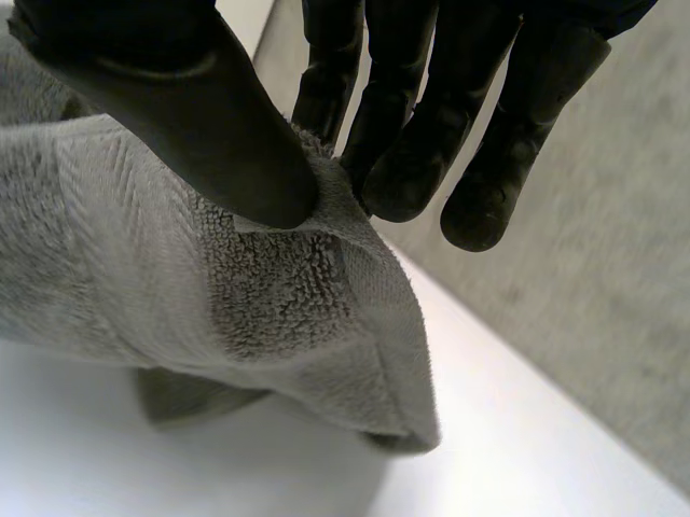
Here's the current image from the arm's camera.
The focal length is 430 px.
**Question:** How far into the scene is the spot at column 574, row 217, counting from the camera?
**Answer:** Around 0.622 metres.

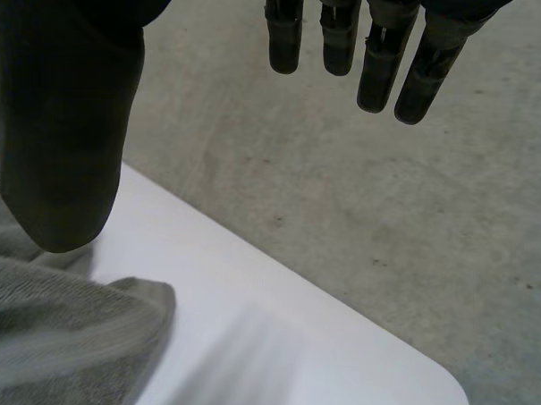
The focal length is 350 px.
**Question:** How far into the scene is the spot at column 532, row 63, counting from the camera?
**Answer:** Around 0.536 metres.

